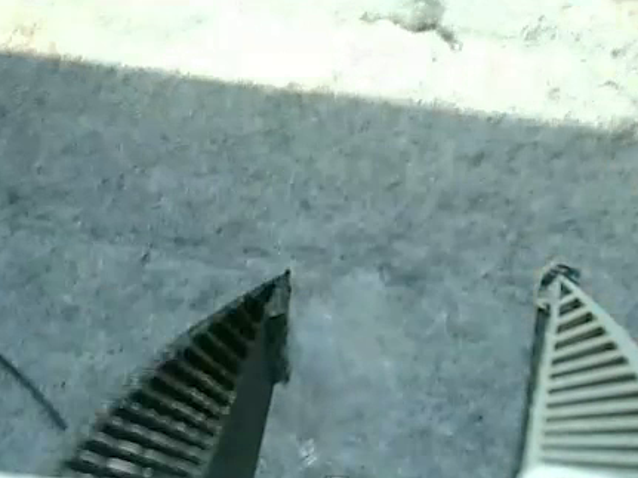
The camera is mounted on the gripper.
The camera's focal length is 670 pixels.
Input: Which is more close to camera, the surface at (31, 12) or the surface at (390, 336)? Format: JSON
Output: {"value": "surface at (390, 336)"}
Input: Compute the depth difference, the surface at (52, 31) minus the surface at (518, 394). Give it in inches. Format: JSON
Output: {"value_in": 3.0}
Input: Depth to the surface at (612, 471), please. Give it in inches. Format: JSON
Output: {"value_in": 3.2}
